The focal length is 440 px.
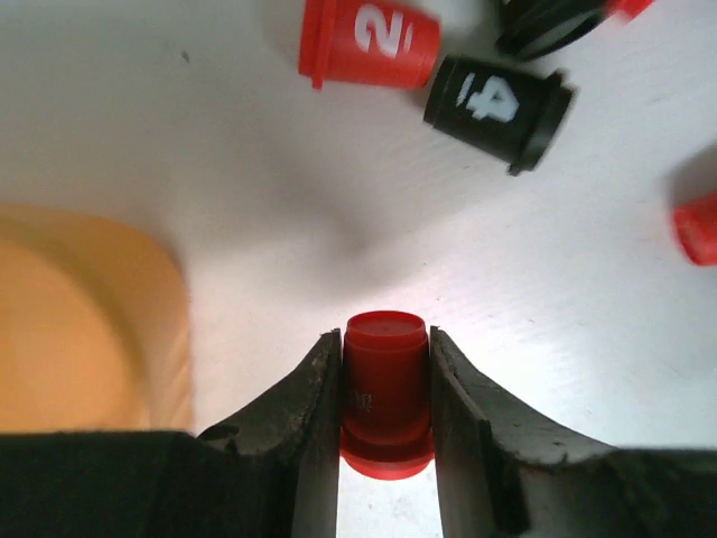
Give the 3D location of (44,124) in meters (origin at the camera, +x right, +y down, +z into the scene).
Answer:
(-0.123, -0.057, 0.169)

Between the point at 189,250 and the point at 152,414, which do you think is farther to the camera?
the point at 189,250

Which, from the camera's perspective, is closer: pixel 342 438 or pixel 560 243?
pixel 342 438

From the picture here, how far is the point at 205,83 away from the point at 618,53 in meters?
0.148

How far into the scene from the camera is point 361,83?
0.144m

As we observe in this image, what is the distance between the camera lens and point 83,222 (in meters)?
0.161

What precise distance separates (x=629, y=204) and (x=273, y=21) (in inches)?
5.84

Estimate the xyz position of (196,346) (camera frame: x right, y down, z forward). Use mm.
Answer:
(-73, 34, 197)

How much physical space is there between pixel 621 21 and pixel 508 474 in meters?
0.159

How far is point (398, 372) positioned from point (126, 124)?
0.139 m

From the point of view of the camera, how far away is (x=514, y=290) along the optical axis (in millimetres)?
181

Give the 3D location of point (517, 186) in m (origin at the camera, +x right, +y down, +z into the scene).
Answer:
(0.060, -0.032, 0.167)

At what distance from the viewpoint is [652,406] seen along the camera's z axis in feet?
0.638

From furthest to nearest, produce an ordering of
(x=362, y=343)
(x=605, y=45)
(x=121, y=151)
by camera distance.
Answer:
(x=121, y=151)
(x=605, y=45)
(x=362, y=343)

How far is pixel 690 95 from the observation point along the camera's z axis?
0.507 ft

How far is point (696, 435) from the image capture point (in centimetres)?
19.8

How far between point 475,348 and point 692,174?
0.346 feet

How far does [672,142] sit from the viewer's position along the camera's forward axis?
0.160m

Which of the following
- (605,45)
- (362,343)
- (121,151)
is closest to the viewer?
(362,343)

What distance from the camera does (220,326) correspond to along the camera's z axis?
0.193m

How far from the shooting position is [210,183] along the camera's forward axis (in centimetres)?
17.3

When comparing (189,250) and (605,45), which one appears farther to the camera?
(189,250)
